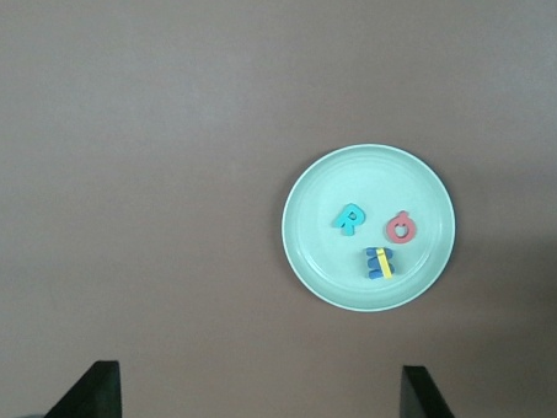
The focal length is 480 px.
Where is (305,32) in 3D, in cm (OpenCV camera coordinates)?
(3.1, -20.3, 54.6)

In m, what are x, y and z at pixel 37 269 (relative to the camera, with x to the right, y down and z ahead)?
(-0.318, 0.080, 0.635)

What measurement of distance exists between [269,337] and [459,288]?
0.245 metres

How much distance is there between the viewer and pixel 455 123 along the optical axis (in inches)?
21.41

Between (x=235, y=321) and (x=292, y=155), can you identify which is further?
(x=235, y=321)

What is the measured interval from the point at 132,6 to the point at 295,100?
222mm

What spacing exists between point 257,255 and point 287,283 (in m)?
0.051

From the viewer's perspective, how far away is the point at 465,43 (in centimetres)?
52.8

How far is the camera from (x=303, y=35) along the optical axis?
1.791 feet

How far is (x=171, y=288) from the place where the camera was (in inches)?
24.37

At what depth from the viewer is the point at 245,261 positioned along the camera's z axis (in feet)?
1.972

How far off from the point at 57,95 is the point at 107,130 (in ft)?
0.248

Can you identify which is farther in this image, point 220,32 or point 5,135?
point 5,135

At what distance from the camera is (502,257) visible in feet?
1.850

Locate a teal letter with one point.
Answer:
(351, 218)

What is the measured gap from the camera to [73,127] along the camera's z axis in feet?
1.955

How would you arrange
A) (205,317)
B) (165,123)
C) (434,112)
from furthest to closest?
(205,317), (165,123), (434,112)

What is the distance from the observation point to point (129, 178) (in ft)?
1.967
